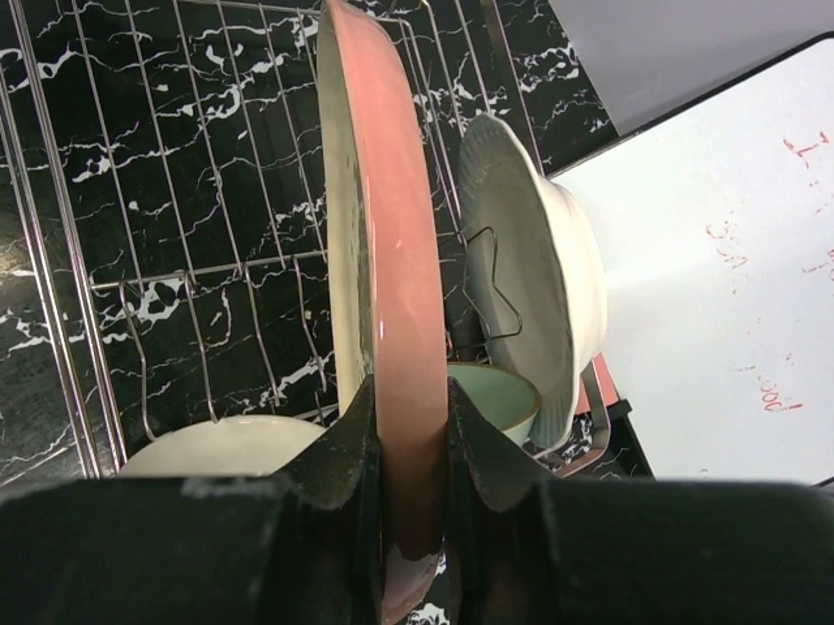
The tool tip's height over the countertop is 24cm.
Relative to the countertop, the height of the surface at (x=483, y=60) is 0cm.
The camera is 37cm above the countertop.
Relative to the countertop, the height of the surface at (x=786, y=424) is 10cm.
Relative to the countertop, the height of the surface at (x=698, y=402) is 6cm.
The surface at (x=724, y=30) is 14cm above the countertop.
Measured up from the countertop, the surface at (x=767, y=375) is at 10cm.
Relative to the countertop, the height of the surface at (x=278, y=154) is 0cm.
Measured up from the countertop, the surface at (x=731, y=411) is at 7cm.
